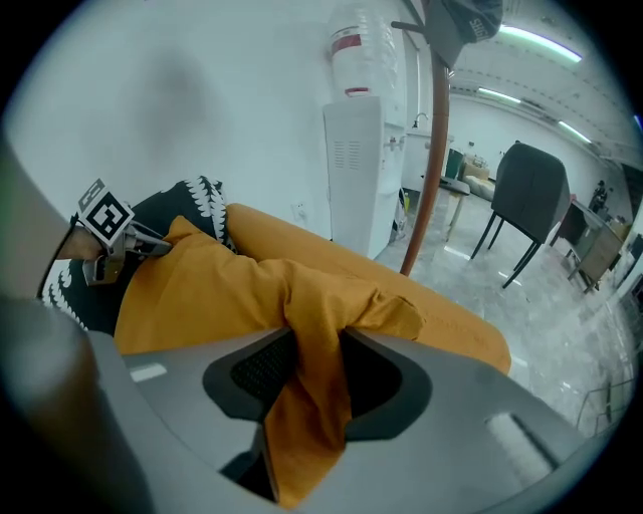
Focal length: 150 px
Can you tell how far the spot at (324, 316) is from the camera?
0.091 m
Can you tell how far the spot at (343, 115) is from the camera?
0.477 m
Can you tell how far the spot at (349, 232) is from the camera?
0.826 m
